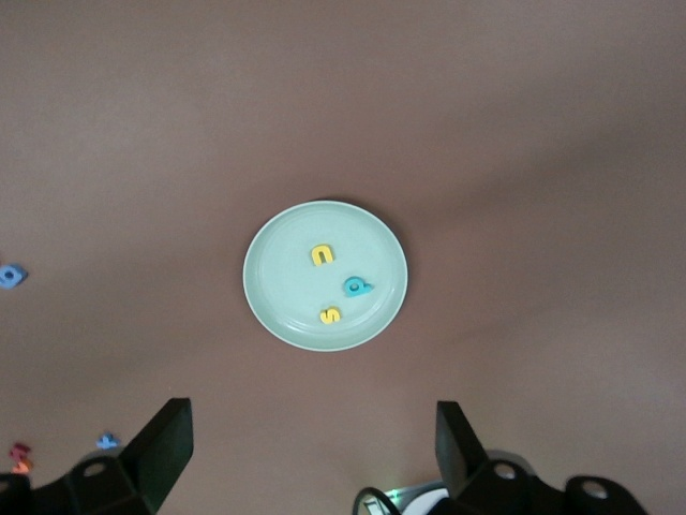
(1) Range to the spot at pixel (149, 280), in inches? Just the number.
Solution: 20.6
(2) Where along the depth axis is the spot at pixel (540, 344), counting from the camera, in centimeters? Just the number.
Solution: 57.1
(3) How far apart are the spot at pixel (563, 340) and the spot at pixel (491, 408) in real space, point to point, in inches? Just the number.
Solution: 5.7
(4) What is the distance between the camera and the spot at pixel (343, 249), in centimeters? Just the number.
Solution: 50.9
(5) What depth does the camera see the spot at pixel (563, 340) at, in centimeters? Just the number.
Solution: 56.8
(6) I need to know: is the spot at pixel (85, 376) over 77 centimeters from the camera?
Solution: nope
